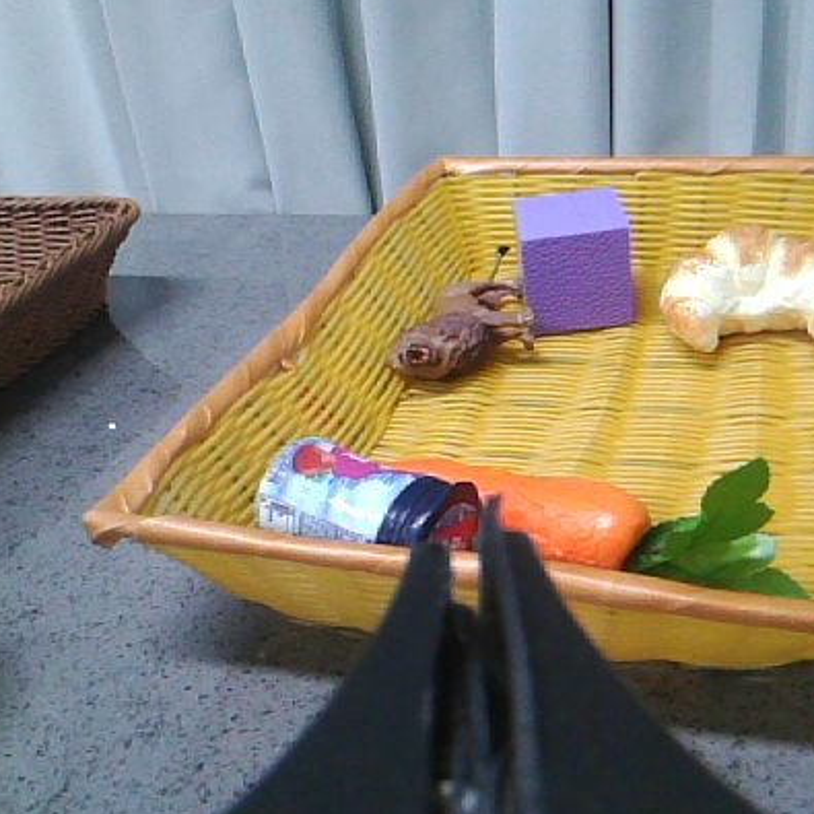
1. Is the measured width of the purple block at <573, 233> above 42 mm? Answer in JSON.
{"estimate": true}
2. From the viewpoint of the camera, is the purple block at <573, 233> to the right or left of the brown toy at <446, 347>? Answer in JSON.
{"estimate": "right"}
